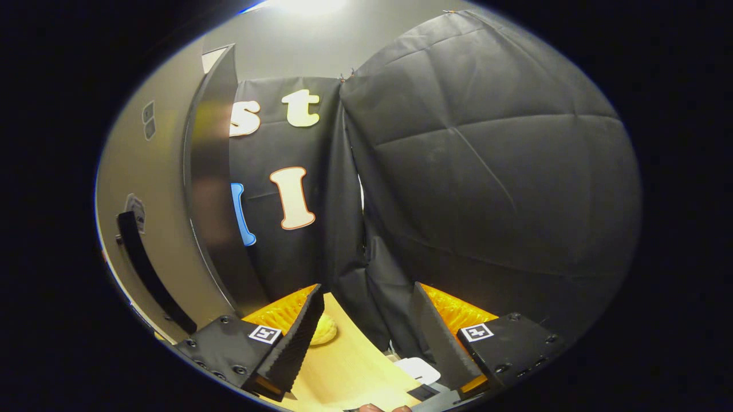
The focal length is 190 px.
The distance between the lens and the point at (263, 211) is 0.680 meters.
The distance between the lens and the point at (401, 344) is 0.822 meters.
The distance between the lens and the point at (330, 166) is 0.866 meters.
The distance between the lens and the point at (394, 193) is 0.638 meters.
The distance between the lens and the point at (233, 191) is 0.576 meters.
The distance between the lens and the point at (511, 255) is 0.313 meters.
